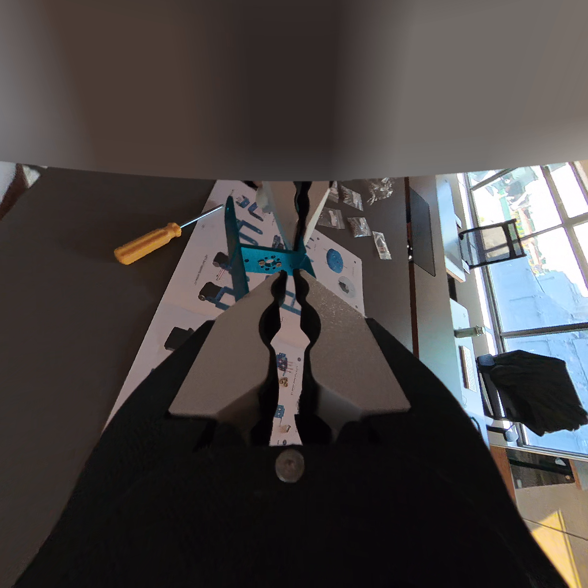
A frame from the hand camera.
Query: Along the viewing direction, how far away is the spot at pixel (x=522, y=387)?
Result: 199.3 centimeters
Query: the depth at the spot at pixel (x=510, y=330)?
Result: 295.6 centimeters
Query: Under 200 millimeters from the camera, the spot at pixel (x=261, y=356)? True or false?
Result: True
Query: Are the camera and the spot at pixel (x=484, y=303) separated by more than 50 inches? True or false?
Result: True
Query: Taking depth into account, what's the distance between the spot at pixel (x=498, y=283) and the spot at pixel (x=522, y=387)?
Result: 173.6 centimeters
